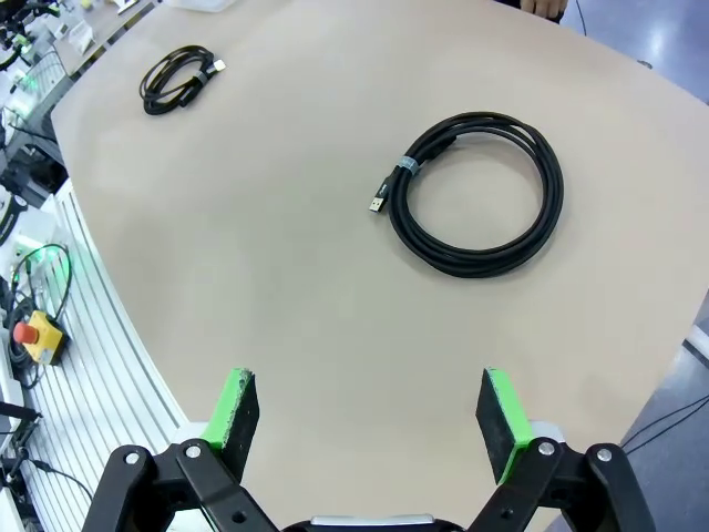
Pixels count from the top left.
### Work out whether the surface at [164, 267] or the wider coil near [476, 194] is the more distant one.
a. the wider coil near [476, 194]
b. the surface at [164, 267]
b

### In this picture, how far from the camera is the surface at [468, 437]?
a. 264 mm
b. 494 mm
a

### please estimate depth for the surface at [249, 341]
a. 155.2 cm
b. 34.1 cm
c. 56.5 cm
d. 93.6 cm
b

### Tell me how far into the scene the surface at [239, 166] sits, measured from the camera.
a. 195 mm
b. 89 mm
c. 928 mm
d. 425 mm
d

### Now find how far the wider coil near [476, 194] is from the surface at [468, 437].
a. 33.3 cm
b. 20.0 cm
b

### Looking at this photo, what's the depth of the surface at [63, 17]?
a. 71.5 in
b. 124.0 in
a

